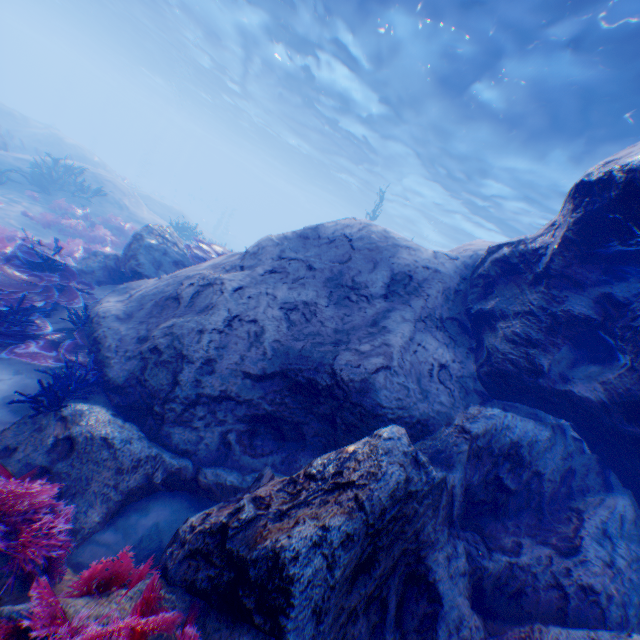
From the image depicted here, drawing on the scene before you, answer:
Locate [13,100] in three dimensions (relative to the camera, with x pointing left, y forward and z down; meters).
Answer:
(58.31, 60.88, -41.76)

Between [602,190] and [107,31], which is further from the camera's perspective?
[107,31]

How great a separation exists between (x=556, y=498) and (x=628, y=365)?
5.93 ft

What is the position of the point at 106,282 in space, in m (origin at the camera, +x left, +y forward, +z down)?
(4.99, 7.47, -0.88)

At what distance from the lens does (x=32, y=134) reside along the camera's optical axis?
20.0 metres

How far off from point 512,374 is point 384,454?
8.40 ft

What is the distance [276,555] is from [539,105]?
1350 centimetres

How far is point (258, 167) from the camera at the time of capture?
59281 millimetres

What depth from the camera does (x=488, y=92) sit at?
35.1 feet

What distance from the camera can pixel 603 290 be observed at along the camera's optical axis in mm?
3967

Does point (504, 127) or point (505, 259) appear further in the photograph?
point (504, 127)

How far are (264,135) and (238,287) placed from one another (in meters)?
34.8

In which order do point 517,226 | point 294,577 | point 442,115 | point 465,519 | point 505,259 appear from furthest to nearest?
1. point 517,226
2. point 442,115
3. point 505,259
4. point 465,519
5. point 294,577

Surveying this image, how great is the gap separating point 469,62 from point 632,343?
34.6 feet

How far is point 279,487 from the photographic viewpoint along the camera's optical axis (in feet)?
9.29

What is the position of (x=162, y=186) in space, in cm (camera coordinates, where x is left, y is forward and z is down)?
(3371, 6850, -2858)

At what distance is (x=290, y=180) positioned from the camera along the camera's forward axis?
52.3 meters

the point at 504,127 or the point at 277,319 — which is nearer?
the point at 277,319

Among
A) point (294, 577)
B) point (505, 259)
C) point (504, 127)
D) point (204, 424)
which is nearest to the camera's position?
point (294, 577)

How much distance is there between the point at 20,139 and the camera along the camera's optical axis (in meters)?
18.6

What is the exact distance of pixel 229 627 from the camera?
2.31m

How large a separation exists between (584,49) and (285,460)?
11405 millimetres

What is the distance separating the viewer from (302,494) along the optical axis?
268 centimetres
